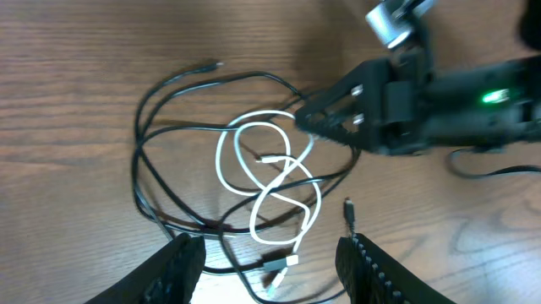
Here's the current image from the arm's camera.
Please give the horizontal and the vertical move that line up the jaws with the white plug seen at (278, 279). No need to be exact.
right 0.01 m / down 0.20 m
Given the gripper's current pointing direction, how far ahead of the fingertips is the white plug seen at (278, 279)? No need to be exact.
roughly 0.15 m
